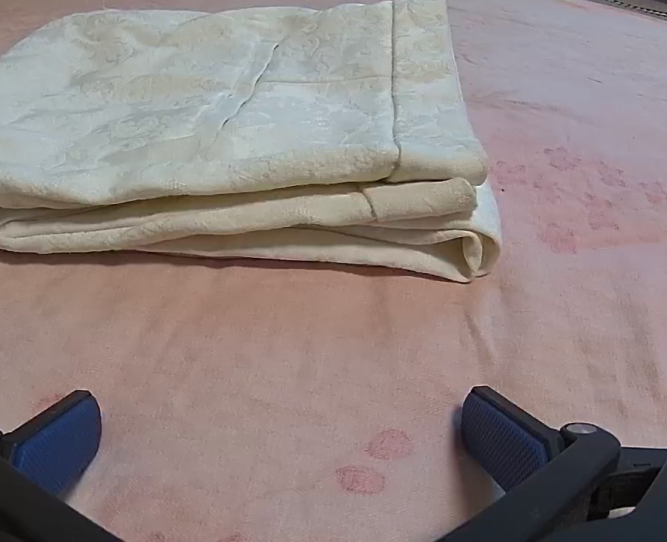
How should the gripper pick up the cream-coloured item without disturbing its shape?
Grip all the folded layers together.
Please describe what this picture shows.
The picture shows a folded, cream-coloured piece of patterned fabric lying on a pink cloth with reddish printed marks, with the two blue-padded jaws of a gripper in the foreground.
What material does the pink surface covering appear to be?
It appears to be made of woven fabric.
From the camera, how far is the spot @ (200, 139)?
19.0 cm.
